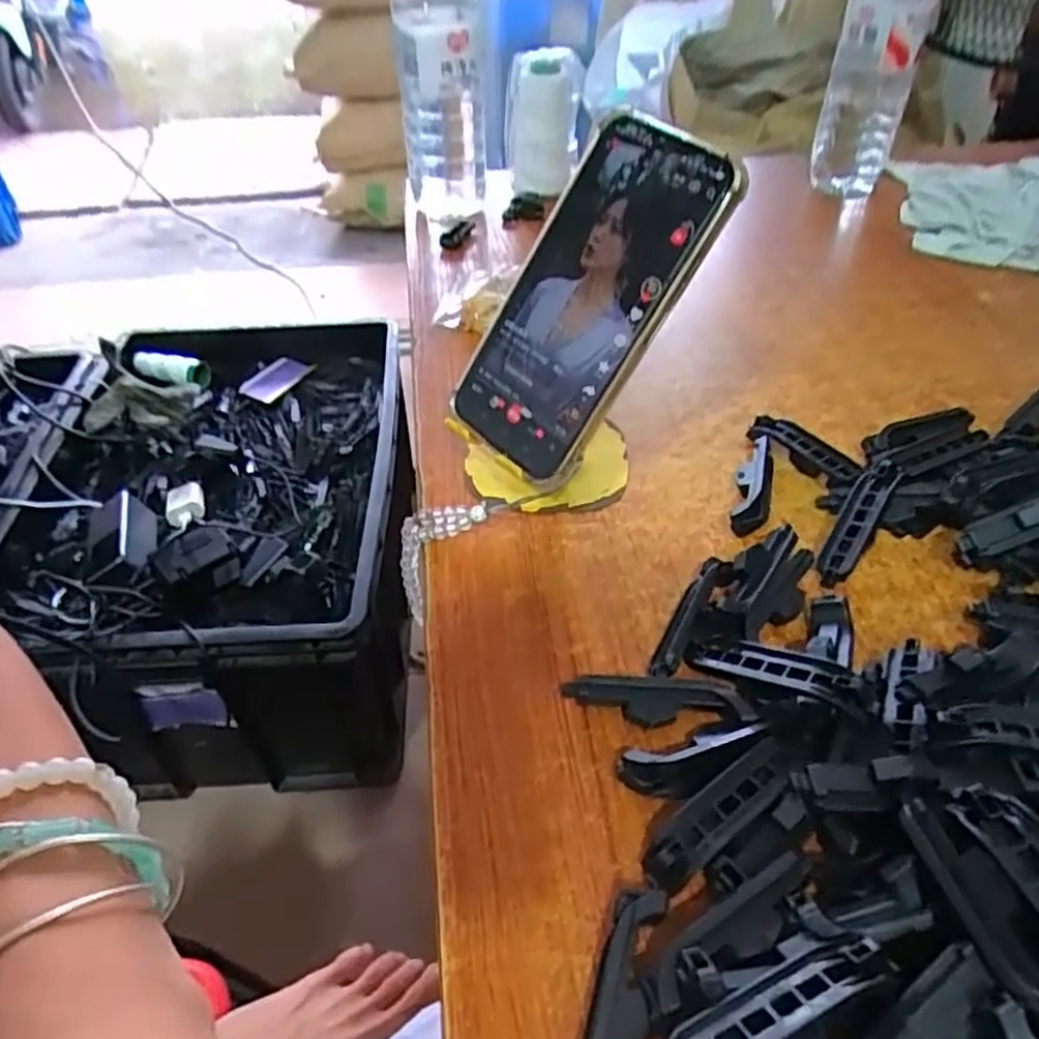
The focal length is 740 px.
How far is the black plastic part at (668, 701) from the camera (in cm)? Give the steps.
Opposite edges: (564, 697), (742, 698)
Actual size across the line of sight ~ 7.2 cm
Apparent size = sqrt((742 - 564)**2 + (698 - 697)**2) = 178 px
Distance = focal length * actual size / apparent size = 740 * 7.2 / 178 = 29.9 cm
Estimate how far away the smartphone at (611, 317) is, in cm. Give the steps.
Opposite edges: (690, 135), (491, 449)
Actual size across the line of sight ~ 17.9 cm
Apparent size = sqrt((690 - 491)**2 + (449 - 135)**2) = 372 px
Distance = focal length * actual size / apparent size = 740 * 17.9 / 372 = 35.6 cm
